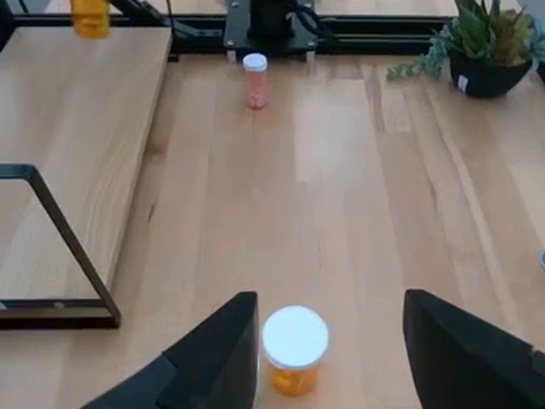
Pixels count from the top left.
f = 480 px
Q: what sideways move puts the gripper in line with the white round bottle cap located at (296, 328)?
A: 8 millimeters left
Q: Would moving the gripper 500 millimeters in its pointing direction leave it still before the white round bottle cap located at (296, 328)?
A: No
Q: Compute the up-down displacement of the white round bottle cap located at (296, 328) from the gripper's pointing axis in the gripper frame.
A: 123 millimeters down
